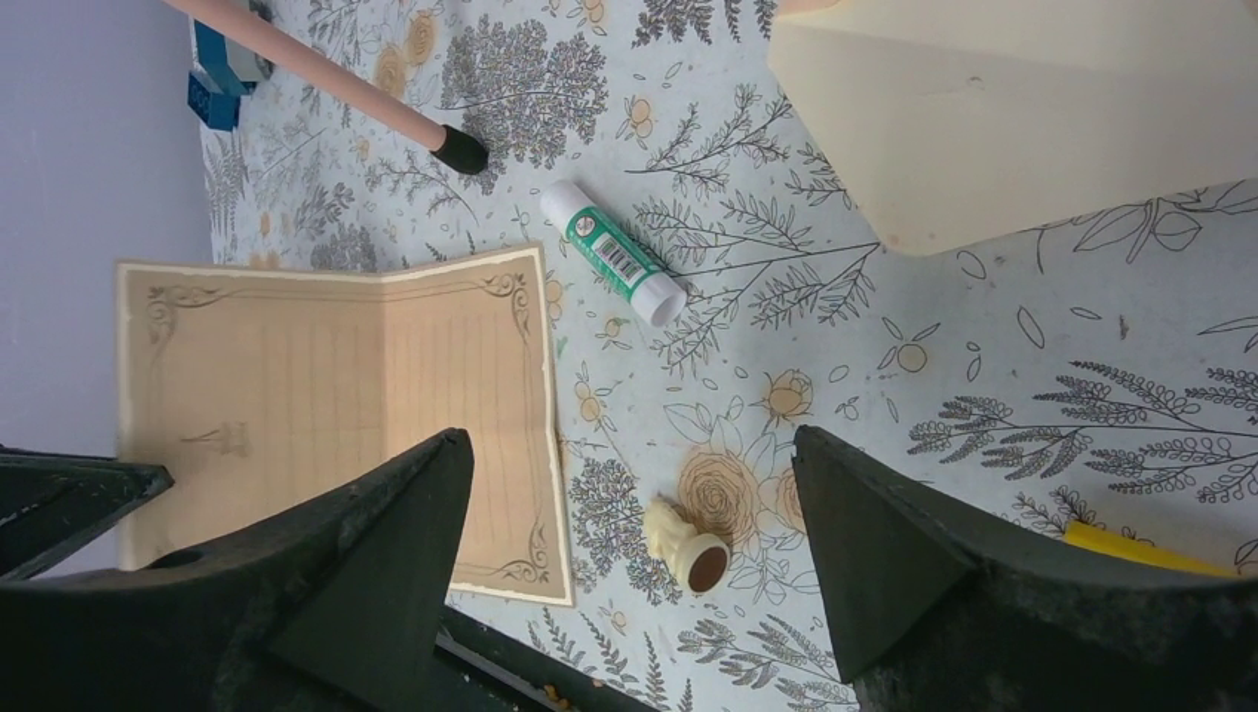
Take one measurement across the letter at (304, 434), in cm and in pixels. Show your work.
Actual size ≈ 21.5 cm
Opposite edges: (118, 443), (556, 424)
Size in the image = √((556 − 118)² + (443 − 424)²) = 438 px
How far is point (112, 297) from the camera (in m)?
0.664
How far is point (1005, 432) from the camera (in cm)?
19.1
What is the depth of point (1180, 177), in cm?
15.9
